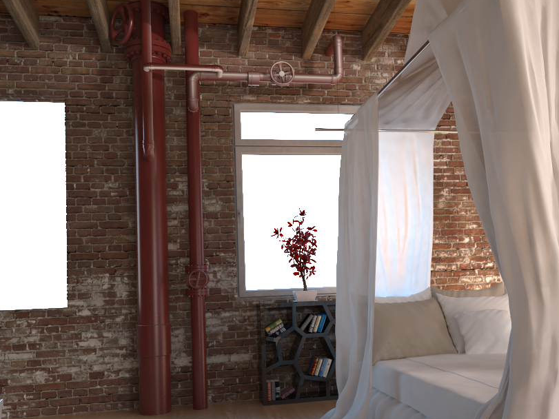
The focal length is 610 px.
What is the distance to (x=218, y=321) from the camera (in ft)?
17.5

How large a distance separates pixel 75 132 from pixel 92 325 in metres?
1.65

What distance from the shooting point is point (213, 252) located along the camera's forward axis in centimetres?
540

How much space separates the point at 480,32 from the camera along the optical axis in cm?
233

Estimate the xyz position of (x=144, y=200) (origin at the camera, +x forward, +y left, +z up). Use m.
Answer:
(5.08, 1.10, 0.07)

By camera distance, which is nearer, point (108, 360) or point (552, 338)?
point (552, 338)

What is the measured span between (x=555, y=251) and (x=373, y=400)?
1945mm

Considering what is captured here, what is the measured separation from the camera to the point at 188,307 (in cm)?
531

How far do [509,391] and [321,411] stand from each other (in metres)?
2.77

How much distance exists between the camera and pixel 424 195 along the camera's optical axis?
4.40 m

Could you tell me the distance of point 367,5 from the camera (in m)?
5.37

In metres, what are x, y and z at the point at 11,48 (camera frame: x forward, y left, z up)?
(5.39, 2.25, 1.35)

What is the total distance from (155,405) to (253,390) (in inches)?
34.6

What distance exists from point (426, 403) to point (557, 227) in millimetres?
1226

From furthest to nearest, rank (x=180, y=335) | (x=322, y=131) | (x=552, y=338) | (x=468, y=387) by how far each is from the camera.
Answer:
(x=322, y=131)
(x=180, y=335)
(x=468, y=387)
(x=552, y=338)

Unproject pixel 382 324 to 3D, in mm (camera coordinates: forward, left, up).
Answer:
(3929, -683, -755)

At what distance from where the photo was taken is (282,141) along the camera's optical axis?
5.69 metres

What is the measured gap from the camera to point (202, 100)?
5.56 m

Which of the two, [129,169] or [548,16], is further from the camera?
[129,169]

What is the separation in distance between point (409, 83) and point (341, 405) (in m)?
2.12

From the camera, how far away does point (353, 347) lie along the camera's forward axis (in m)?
3.90

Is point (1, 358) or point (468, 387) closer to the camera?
point (468, 387)

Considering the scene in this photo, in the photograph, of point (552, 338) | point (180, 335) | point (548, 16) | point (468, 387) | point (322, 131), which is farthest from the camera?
point (322, 131)
